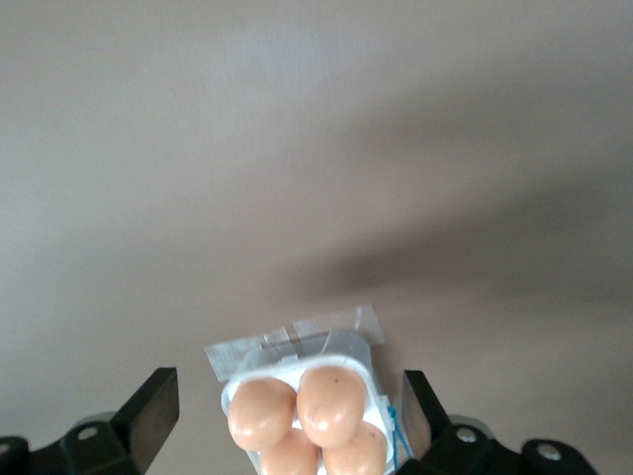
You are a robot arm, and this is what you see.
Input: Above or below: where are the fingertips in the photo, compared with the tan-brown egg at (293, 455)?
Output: The fingertips appear above the tan-brown egg at (293, 455) in the photo.
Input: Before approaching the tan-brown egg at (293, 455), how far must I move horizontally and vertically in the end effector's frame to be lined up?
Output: Move the gripper 0.2 inches left and 3.5 inches down.
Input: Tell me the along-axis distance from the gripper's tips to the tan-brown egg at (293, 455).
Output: Something like 2.8 inches.
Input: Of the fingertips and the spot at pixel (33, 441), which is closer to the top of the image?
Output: The fingertips are nearer the top of the image than the spot at pixel (33, 441).
